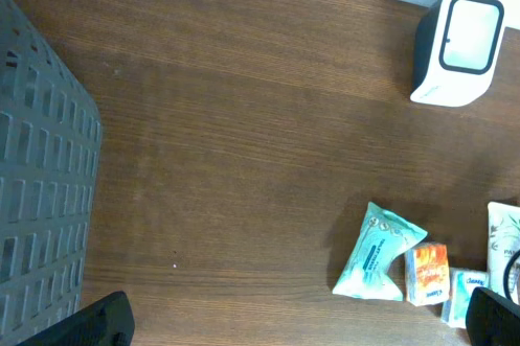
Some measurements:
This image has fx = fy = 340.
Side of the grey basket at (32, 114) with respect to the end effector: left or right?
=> left
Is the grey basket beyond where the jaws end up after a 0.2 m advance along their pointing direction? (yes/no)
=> No
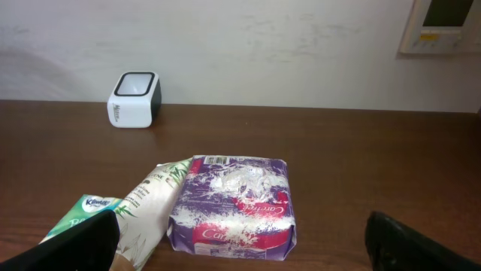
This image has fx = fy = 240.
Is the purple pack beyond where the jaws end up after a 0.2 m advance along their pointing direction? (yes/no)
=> No
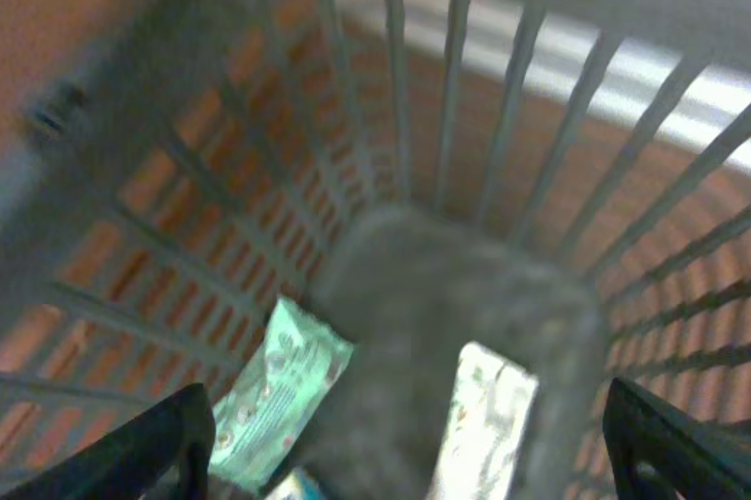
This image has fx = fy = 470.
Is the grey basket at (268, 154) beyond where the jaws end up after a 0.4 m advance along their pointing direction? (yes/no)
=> No
